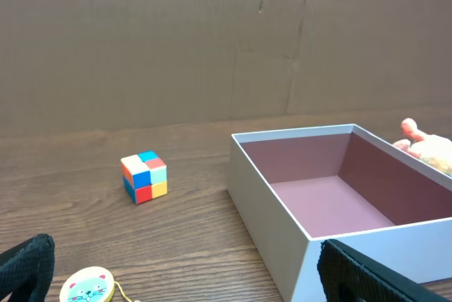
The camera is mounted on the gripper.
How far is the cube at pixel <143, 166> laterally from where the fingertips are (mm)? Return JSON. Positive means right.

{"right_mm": -60}

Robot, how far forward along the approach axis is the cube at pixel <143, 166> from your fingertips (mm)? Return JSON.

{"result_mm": 253}

